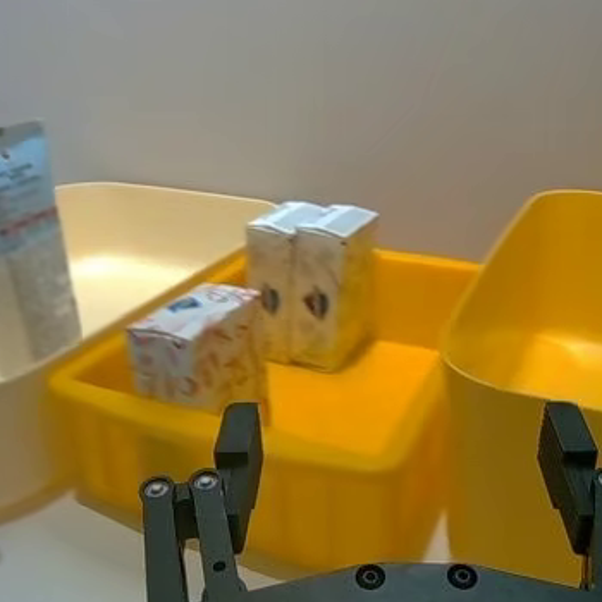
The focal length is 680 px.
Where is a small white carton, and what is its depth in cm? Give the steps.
Location: (332, 276)
Endpoints: (330, 369), (337, 207)
Size in pixels = sqrt((337 - 330)^2 + (369 - 207)^2) = 162 px
Physical size ≈ 11.0 cm
Distance from the camera = focal length * physical size / size in pixels = 680 * 11.0 / 162 = 46.2 cm
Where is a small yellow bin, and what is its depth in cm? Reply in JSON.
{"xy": [351, 494], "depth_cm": 27.7}
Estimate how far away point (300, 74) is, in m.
0.536
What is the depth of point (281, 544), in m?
0.308
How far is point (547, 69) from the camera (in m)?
0.465
